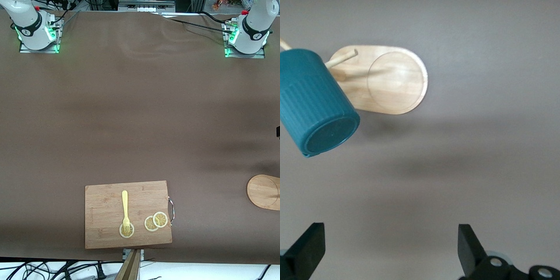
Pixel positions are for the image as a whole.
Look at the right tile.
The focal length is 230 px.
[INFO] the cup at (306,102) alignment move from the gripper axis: 9 centimeters left / 10 centimeters up
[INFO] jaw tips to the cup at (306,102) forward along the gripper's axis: 7 centimeters
